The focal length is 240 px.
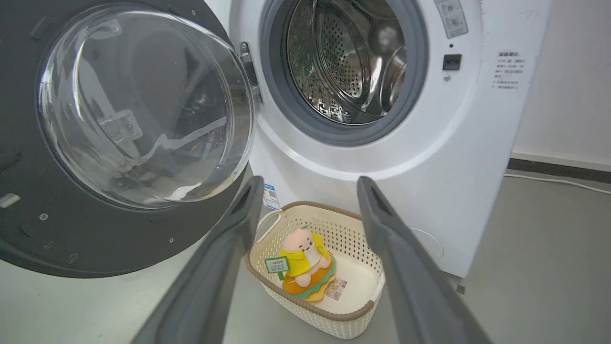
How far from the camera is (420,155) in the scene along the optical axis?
424 mm

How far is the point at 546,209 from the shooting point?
648 millimetres

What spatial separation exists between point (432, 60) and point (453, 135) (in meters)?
0.118

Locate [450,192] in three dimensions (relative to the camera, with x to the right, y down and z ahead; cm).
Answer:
(26.4, 4.3, 41.8)

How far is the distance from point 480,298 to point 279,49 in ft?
2.331

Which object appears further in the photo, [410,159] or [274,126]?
[274,126]

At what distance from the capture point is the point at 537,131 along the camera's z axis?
715mm

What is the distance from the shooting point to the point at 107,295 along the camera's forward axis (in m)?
0.672

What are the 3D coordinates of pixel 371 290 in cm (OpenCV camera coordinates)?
(15.8, 28.4, 54.4)

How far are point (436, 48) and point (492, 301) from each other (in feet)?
1.753

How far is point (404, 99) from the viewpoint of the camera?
39.5cm

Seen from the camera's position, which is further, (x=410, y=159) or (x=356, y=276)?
(x=356, y=276)

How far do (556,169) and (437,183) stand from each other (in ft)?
2.171

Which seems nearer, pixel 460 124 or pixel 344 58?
pixel 460 124

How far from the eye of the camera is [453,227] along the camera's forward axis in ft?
1.485

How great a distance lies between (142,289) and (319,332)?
536 mm

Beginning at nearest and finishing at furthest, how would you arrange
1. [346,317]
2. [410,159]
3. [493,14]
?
1. [493,14]
2. [346,317]
3. [410,159]

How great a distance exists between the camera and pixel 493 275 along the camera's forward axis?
532mm

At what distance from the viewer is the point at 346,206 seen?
0.589 metres

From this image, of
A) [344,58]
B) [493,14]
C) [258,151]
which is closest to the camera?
[493,14]

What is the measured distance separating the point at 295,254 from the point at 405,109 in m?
0.367

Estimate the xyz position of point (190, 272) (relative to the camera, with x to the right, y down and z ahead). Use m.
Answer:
(-0.032, 0.029, 0.066)

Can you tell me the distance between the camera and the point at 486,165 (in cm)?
36.0
